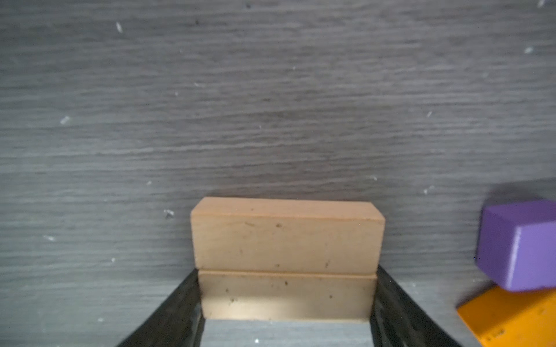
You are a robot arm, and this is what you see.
Operator: If the plain tan block at pixel (273,235) stays put and the purple cube at pixel (510,227) is nudged sideways toward it, is the purple cube at pixel (510,227) nudged left or right?
Robot: left
Operator: Pick the item nearer the photo's left edge: the purple cube at pixel (510,227) or the plain tan block at pixel (273,235)?
Robot: the plain tan block
